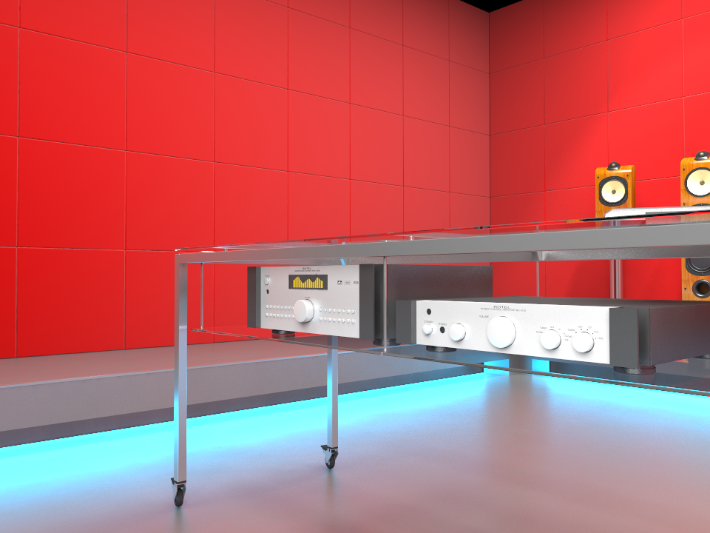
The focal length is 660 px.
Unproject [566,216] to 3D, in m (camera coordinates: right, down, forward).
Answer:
(1.53, -0.36, 4.78)

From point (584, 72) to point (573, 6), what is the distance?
0.50 m

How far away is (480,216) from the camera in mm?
5196

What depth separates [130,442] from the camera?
8.00 ft

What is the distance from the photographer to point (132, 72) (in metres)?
3.32

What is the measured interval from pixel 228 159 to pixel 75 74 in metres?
0.90

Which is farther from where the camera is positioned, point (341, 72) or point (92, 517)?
point (341, 72)

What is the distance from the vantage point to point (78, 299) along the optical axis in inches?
123

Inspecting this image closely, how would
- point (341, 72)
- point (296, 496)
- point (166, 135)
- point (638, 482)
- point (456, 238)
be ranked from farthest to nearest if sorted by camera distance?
point (341, 72), point (166, 135), point (638, 482), point (296, 496), point (456, 238)

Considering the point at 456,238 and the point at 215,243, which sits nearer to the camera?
the point at 456,238

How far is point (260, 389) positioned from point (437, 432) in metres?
0.80

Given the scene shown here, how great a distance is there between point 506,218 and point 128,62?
10.0 feet

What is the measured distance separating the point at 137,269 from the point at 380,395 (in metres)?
1.40

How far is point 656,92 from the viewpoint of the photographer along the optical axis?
14.1ft

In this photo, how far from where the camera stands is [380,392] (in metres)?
3.48

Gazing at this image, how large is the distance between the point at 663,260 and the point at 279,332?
11.4ft

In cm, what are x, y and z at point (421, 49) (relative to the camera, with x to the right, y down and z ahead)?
(48, -158, 477)

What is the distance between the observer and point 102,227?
10.5 ft

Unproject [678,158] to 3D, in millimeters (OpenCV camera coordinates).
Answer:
(2061, -685, 4190)

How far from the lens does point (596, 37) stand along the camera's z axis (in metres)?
4.61

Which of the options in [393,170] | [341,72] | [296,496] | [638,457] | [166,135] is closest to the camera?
[296,496]

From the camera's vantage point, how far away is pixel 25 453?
2282 millimetres

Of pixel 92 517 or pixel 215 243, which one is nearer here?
pixel 92 517
